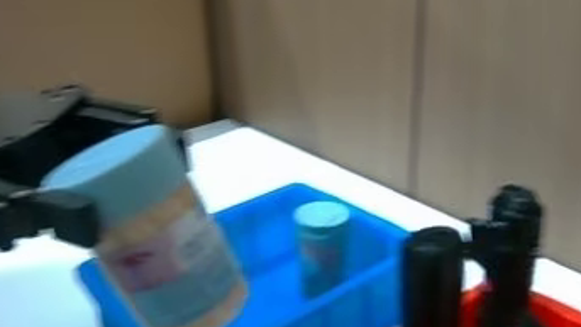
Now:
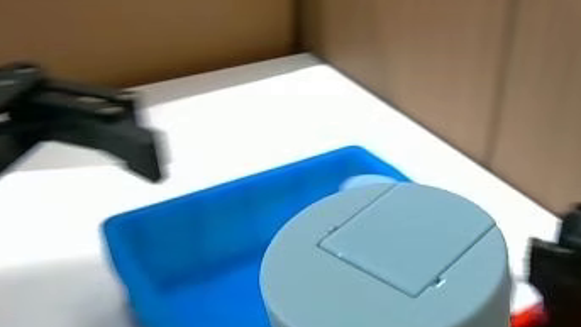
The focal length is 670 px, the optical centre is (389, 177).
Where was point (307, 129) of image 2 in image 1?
[243, 182]
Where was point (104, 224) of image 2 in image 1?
[79, 267]
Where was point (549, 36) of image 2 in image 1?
[453, 72]
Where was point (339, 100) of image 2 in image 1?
[267, 156]
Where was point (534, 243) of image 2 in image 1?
[474, 223]
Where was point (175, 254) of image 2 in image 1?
hidden
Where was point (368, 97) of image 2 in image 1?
[293, 150]
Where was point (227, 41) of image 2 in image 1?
hidden
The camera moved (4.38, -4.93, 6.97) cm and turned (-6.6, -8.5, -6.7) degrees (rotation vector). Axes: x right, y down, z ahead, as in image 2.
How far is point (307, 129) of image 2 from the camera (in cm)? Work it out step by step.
Same point in image 1: (243, 182)
Lens distortion: small
Corrected for the turn = (243, 182) rotated by (6.6, 8.5, 6.7) degrees = (349, 94)
Disparity in x = 349 - 307 = 42 px
Pixels from centre = 349 - 389 = -40 px
Depth = (focal length × move right - pixels from centre × move ahead) / disparity = (670 × 4.38 - (-40) × 6.97) / 42 = (2934.6 - (-278.8)) / 42 = 3213.4 / 42 = 76.5 cm
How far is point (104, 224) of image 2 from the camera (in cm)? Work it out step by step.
Same point in image 1: (79, 267)
Lens distortion: small
Corrected for the turn = (79, 267) rotated by (6.6, 8.5, 6.7) degrees = (191, 158)
Disparity in x = 191 - 104 = 87 px
Pixels from centre = 191 - 389 = -198 px
Depth = (focal length × move right - pixels from centre × move ahead) / disparity = (670 × 4.38 - (-198) × 6.97) / 87 = (2934.6 - (-1380.06)) / 87 = 4314.66 / 87 = 49.6 cm
